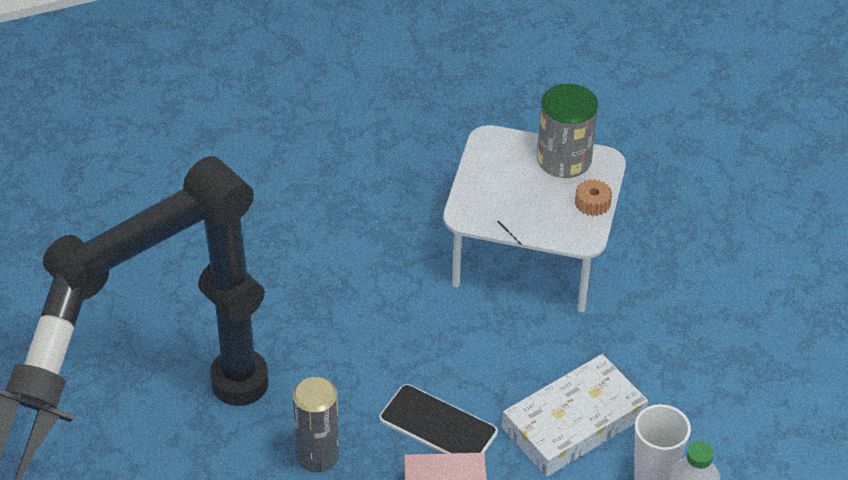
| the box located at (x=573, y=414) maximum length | 0.17 meters. |
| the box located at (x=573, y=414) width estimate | 0.10 meters. |
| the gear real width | 0.05 meters. |
